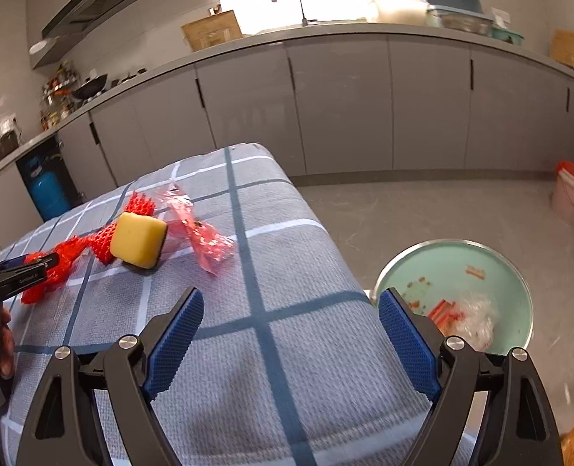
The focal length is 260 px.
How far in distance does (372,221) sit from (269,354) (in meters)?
0.94

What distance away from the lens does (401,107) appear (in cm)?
95.0

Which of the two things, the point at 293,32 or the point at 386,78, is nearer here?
the point at 293,32

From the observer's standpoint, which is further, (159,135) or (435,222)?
(159,135)

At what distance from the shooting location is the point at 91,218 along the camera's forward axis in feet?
1.18

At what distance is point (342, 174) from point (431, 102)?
56.5 cm

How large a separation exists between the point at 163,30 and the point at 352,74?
1402 millimetres

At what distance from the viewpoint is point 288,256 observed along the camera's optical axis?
0.736 feet

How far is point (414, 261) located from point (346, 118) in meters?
0.88

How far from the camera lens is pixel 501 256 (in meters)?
0.26

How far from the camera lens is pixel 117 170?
4.414 ft

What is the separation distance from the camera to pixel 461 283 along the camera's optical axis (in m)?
0.33

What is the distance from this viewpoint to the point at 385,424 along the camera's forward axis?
0.334ft

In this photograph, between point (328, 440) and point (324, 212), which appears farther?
point (324, 212)

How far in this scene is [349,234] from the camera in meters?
0.98

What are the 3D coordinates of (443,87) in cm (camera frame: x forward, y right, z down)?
(84.2, 69.1, -63.1)

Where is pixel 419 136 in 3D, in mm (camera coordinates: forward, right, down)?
(1017, 612, -443)

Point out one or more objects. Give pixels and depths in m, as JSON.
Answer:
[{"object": "grey checked tablecloth", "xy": [273, 366], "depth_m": 0.145}, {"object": "yellow sponge block", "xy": [138, 244], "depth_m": 0.219}, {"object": "crumpled pink plastic wrapper", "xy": [202, 237], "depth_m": 0.227}]
